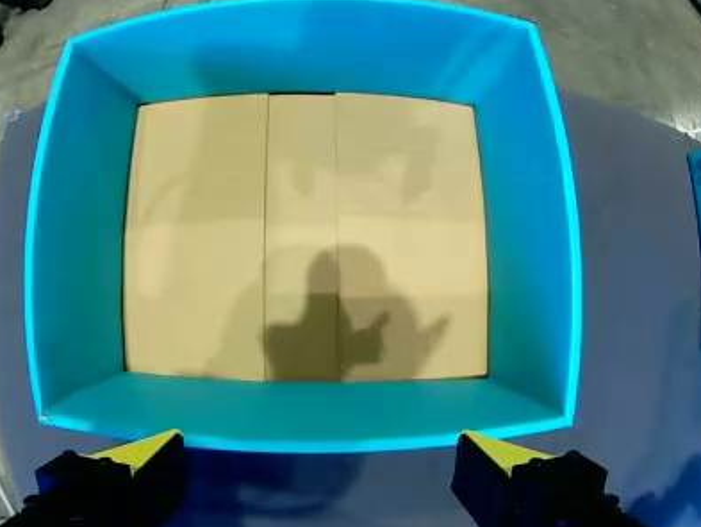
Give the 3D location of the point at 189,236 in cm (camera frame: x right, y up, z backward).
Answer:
(-15.0, 2.7, -33.1)

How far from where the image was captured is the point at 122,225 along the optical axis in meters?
0.324

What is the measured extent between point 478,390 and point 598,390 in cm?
20.0

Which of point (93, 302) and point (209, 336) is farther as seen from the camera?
point (209, 336)

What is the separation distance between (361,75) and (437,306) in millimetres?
227

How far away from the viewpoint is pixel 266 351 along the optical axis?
1.082 feet

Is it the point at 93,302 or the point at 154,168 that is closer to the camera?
the point at 93,302

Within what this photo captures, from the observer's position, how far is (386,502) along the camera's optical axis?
1.080ft

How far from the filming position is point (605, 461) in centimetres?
35.3

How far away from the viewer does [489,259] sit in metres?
0.348

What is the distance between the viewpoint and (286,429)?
8.39 inches

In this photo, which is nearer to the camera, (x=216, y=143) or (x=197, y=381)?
(x=197, y=381)

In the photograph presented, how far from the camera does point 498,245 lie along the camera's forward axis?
330mm

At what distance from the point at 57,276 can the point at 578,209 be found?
506 mm

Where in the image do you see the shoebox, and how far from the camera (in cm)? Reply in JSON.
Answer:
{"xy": [300, 22], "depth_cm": 24.5}

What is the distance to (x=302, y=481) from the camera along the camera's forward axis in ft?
1.064

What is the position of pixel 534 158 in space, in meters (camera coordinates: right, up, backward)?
(0.141, 0.082, -0.258)

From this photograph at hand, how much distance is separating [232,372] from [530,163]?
0.313 m
